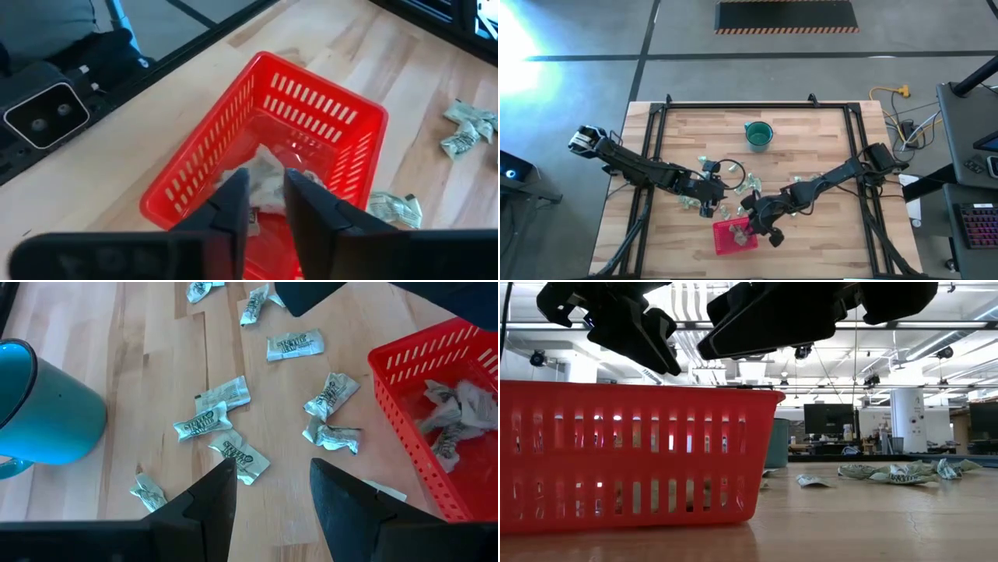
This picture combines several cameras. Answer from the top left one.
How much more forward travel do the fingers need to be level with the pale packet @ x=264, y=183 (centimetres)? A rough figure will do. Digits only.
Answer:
7
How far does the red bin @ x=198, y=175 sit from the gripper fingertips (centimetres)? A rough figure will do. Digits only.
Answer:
9
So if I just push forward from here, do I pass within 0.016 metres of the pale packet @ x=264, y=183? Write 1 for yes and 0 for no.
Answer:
0
